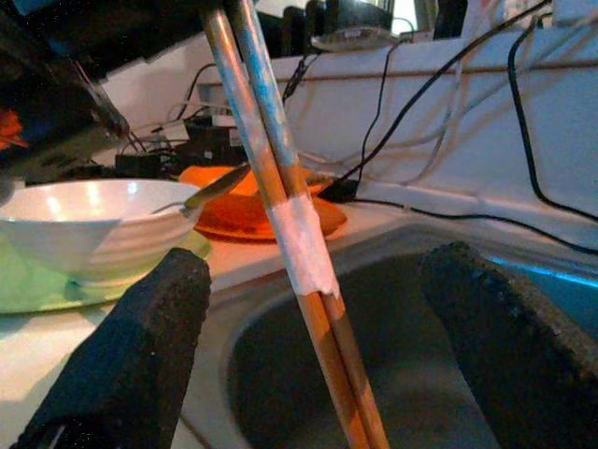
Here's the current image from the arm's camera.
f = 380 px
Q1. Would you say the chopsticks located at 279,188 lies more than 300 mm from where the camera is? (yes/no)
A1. no

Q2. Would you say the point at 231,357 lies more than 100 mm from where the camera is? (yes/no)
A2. yes

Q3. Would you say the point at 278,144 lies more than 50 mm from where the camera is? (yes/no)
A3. yes

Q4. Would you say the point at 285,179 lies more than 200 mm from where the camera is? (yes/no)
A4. no

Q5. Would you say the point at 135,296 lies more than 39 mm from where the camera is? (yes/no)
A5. yes

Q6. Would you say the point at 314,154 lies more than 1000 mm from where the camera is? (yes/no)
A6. no

